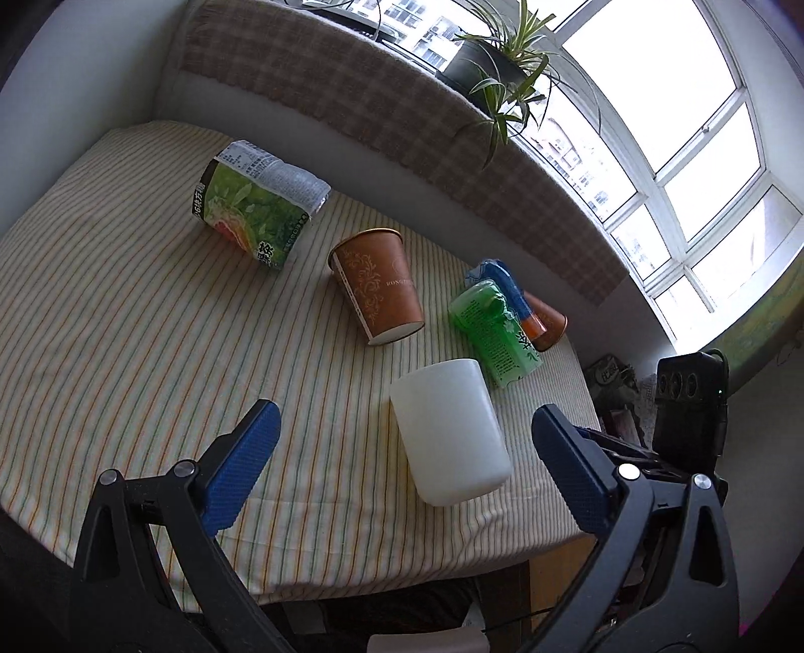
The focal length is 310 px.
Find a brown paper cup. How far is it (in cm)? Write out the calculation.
Position in the image: (377, 287)
Endpoints: (349, 299), (411, 272)
Size in the image = sqrt((411 - 349)**2 + (299 - 272)**2) = 68 px
Physical size ~ 5.6 cm
Depth = focal length * physical size / size in the image = 310 * 5.6 / 68 = 25.5 cm
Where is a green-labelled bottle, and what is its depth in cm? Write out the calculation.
Position in the image: (496, 333)
Endpoints: (465, 291), (525, 375)
Size in the image = sqrt((525 - 465)**2 + (375 - 291)**2) = 103 px
Physical size ~ 11.2 cm
Depth = focal length * physical size / size in the image = 310 * 11.2 / 103 = 33.7 cm
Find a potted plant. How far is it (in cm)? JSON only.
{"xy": [483, 61], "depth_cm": 36.8}
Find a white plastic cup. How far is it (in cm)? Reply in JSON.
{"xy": [450, 430], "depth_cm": 19.0}
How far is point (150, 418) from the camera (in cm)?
13.0
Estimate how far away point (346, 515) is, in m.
0.172
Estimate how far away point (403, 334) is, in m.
0.273
